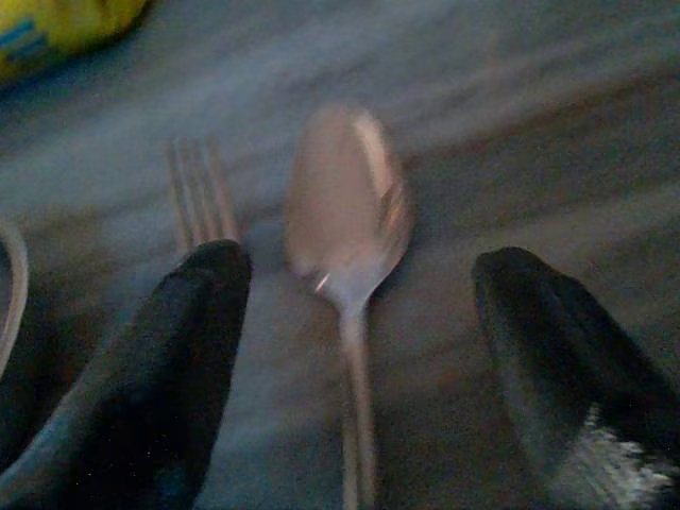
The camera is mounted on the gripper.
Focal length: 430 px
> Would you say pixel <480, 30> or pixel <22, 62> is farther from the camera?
Pixel <22, 62>
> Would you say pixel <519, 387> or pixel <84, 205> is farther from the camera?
Pixel <84, 205>
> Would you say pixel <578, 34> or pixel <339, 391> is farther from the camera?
Pixel <578, 34>
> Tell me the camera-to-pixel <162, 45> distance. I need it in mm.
About 272 mm
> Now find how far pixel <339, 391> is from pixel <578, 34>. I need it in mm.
About 145 mm
